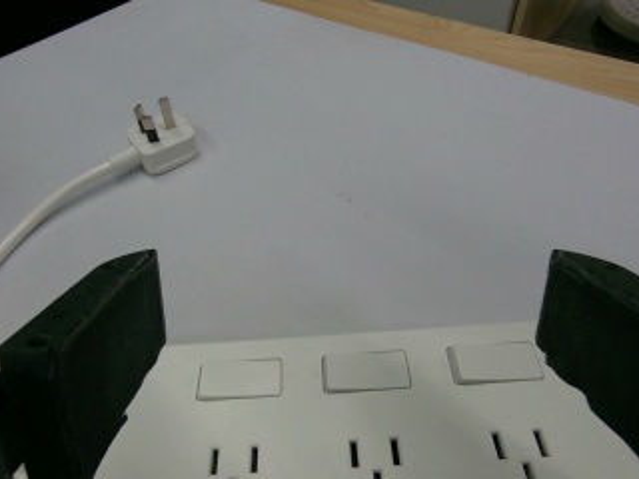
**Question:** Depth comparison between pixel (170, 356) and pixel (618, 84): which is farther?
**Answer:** pixel (618, 84)

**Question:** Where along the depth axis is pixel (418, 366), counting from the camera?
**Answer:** about 5.9 inches

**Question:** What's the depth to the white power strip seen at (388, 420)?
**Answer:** about 5.5 inches

